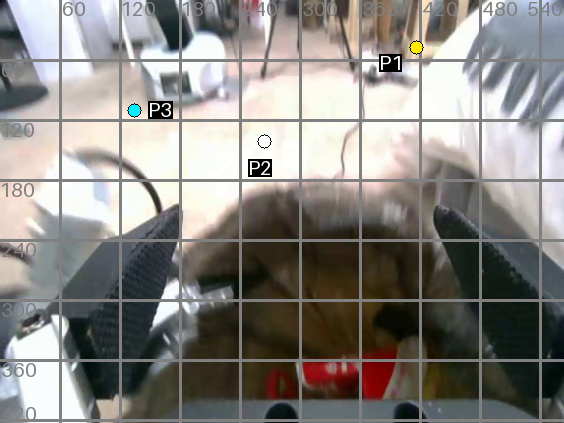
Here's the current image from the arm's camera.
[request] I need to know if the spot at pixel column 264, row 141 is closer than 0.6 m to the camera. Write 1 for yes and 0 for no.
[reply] 0
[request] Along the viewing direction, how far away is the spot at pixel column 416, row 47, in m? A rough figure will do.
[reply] About 1.9 m
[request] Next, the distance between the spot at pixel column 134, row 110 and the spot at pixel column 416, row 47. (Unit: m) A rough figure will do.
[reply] About 1.9 m
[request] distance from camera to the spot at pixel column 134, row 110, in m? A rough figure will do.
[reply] About 1.8 m
